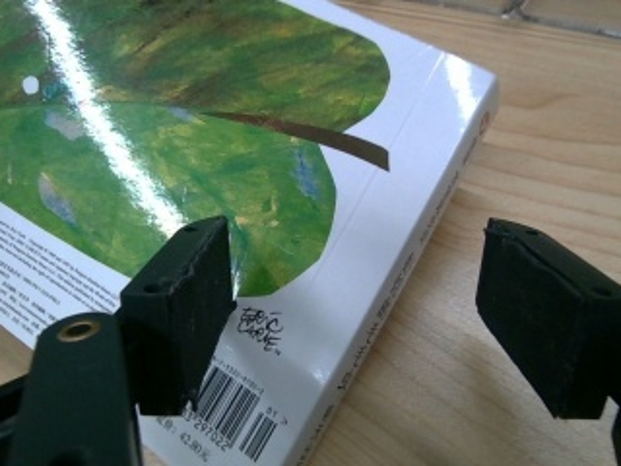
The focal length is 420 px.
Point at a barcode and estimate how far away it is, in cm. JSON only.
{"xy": [226, 402], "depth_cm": 9.2}
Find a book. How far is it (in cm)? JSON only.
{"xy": [142, 115], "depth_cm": 11.5}
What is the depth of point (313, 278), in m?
0.096
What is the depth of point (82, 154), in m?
0.113
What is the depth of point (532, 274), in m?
0.074
